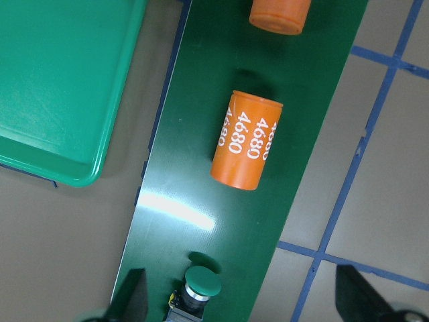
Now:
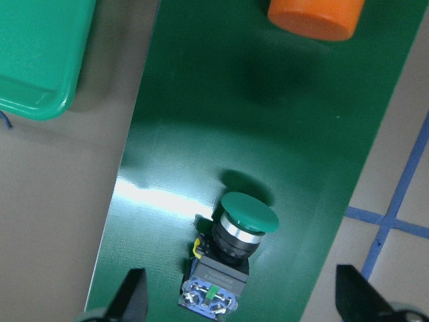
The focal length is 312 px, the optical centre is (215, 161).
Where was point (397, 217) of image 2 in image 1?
[326, 252]
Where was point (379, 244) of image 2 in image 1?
[313, 270]
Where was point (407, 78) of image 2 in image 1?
[329, 159]
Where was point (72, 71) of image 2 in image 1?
[102, 157]
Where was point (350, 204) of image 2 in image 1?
[292, 243]
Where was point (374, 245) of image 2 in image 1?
[310, 271]
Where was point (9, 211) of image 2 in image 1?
[54, 242]
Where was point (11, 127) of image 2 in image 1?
[57, 186]
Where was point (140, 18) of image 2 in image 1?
[147, 118]
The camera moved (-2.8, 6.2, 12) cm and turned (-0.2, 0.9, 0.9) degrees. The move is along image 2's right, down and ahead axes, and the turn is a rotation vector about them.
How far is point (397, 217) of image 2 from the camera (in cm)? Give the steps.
Same point in image 1: (326, 252)
Lens distortion: small
With the camera's turn undone = (326, 252) rotated by (0.2, -0.9, -0.9) degrees = (322, 249)
Parallax in x = 322 - 397 = -75 px
Pixels from centre = 322 - 215 = 107 px
Depth = (focal length * move right - pixels from centre * move ahead) / parallax = (312 * (-2.8) - 107 * 12) / (-75) = (-873.6 - 1284) / (-75) = -2157.6 / (-75) = 28.8 cm
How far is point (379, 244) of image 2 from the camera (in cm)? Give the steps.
Same point in image 1: (313, 270)
Lens distortion: small
With the camera's turn undone = (313, 270) rotated by (0.2, -0.9, -0.9) degrees = (309, 267)
Parallax in x = 309 - 379 = -70 px
Pixels from centre = 309 - 215 = 94 px
Depth = (focal length * move right - pixels from centre * move ahead) / parallax = (312 * (-2.8) - 94 * 12) / (-70) = (-873.6 - 1128) / (-70) = -2001.6 / (-70) = 28.6 cm
